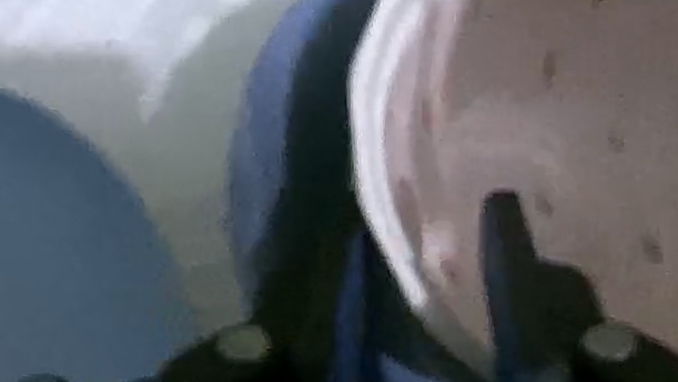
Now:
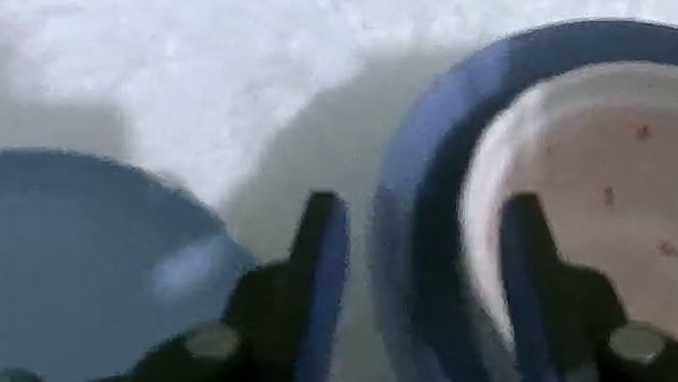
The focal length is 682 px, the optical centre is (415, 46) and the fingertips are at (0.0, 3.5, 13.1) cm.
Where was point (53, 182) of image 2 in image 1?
out of view
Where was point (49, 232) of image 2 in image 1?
out of view
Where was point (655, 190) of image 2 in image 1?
[606, 71]
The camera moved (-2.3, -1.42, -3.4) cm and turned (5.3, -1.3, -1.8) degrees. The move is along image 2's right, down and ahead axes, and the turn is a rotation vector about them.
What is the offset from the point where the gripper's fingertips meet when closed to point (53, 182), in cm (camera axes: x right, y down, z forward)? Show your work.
Same point in image 1: out of view, so can't triangulate
Estimated depth ≈ 21.5 cm
Right of the camera ≈ -12.9 cm
Down from the camera ≈ 4.9 cm
From the fingertips = (right, down, depth) − fingertips = (-12.9, 4.9, 21.5) − (0.0, 3.5, 13.1) = (-12.9, 1.4, 8.4) cm
Would the fingertips close on that exact spot? no
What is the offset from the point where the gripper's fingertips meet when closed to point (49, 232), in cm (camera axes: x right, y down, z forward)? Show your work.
Same point in image 1: out of view, so can't triangulate
Estimated depth ≈ 21.1 cm
Right of the camera ≈ -13.0 cm
Down from the camera ≈ 6.6 cm
From the fingertips = (right, down, depth) − fingertips = (-13.0, 6.6, 21.1) − (0.0, 3.5, 13.1) = (-13.0, 3.1, 8.0) cm
Would the fingertips close on that exact spot? no
